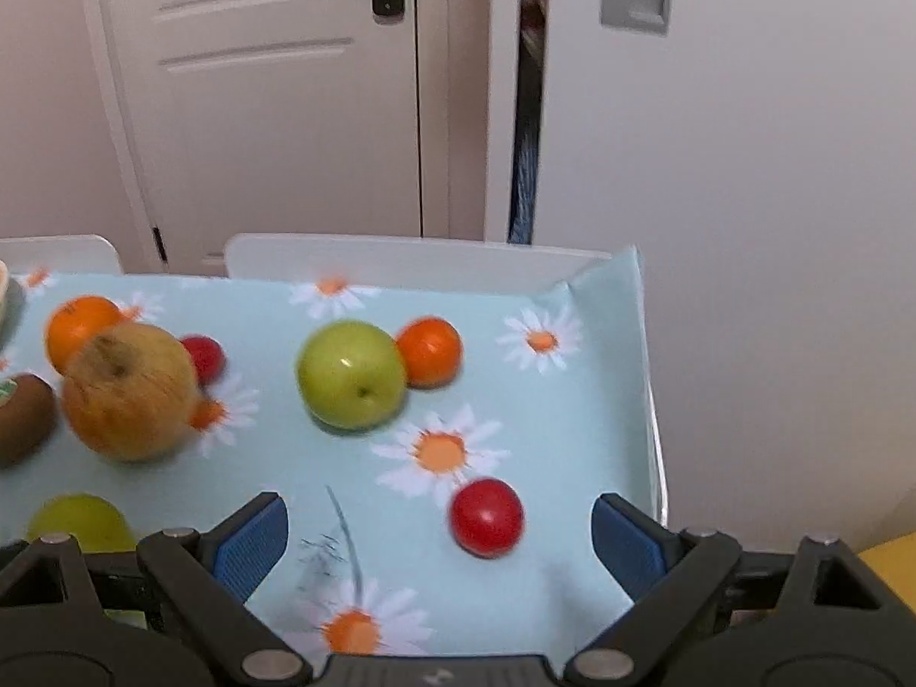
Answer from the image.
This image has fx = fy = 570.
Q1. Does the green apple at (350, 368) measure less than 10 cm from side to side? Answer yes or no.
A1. Yes

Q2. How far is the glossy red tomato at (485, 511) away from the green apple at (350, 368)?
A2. 9.3 cm

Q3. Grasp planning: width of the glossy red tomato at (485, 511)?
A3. 3.1 cm

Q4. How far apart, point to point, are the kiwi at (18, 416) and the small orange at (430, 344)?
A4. 24.2 cm

